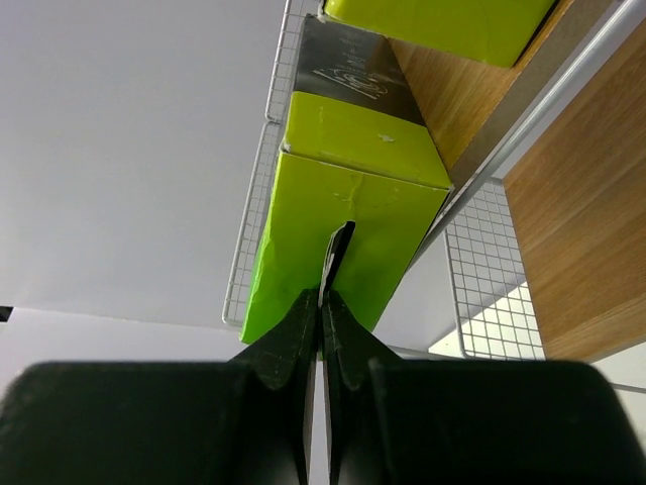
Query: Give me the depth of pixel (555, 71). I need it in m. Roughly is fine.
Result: Approximately 0.10m
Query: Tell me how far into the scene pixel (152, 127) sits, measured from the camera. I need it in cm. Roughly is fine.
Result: Approximately 44cm
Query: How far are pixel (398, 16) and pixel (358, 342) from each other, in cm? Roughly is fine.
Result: Approximately 8cm
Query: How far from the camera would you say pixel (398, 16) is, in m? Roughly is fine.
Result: Approximately 0.10m
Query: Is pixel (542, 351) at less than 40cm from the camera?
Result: Yes
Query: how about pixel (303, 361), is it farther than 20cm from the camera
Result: No
